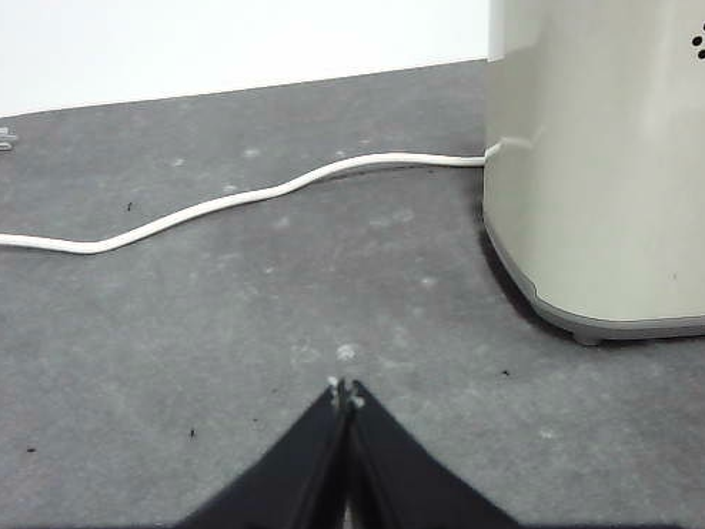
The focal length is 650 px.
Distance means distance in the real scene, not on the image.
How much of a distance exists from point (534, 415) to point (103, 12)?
617mm

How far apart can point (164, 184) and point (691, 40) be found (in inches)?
16.06

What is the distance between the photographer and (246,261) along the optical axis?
41.6 centimetres

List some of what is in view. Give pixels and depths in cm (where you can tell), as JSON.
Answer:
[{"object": "white power cord", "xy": [166, 214]}, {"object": "toaster", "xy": [635, 143], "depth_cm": 24.9}]

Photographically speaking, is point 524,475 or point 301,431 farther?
point 524,475

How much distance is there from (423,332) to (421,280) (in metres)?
0.049

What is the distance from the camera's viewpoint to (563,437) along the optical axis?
271mm

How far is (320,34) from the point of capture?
2.392 feet

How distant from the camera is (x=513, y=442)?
27.1 cm

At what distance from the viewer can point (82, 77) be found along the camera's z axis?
70.8cm

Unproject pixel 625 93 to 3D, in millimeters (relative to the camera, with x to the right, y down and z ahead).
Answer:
(100, -63, 240)

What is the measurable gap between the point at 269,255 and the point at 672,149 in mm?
248

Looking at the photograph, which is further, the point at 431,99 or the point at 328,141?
the point at 431,99

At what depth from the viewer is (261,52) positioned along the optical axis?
0.727 m

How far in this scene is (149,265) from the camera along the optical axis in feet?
1.383

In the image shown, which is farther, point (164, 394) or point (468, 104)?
point (468, 104)

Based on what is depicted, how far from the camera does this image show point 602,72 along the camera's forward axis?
242mm

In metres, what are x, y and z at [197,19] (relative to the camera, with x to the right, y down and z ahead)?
(-0.166, -0.263, 0.699)
